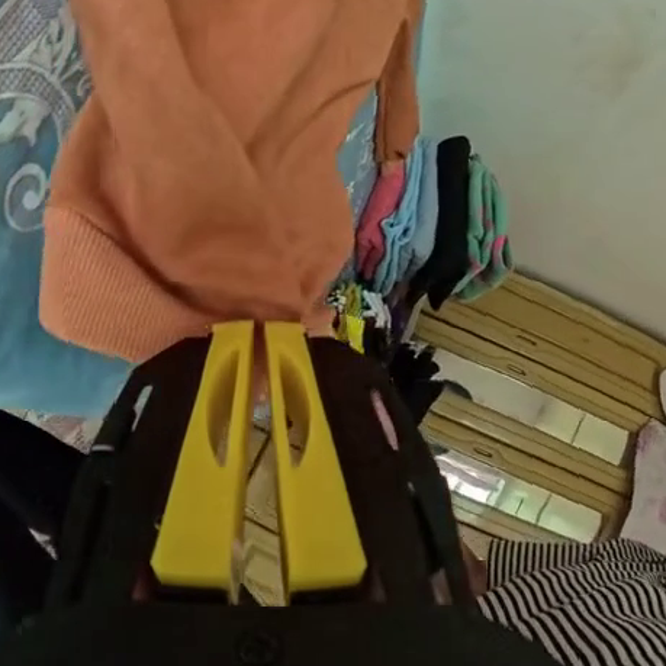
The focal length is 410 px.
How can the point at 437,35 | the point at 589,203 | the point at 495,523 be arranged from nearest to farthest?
the point at 437,35 → the point at 589,203 → the point at 495,523

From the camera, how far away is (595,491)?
7.099 ft

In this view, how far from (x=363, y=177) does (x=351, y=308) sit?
1.321ft

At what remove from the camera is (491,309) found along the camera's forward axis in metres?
2.417

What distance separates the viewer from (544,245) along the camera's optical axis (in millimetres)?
2108

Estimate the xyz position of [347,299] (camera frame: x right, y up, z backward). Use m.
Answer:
(0.048, 0.107, -1.308)

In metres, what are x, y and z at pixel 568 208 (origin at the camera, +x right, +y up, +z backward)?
(1.121, 0.573, -1.723)

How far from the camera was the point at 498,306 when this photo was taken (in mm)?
2419

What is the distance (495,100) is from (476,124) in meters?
0.163

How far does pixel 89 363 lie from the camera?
0.307m

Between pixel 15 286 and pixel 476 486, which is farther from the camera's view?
pixel 476 486

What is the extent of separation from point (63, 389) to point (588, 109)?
166.6cm

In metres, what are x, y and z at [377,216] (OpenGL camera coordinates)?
(0.153, 0.375, -1.305)

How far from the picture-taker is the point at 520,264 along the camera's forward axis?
2.422 meters

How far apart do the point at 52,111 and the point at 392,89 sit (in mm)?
940

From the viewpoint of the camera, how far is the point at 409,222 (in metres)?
1.311

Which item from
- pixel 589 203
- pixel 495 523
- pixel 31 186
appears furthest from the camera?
pixel 495 523

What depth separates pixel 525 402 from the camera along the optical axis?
2.327 m

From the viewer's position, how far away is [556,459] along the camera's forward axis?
2.229 m

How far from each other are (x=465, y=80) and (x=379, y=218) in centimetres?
66.5

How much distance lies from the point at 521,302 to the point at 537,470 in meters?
1.008

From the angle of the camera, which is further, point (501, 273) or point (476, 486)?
point (476, 486)

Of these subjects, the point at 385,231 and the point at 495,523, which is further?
the point at 495,523
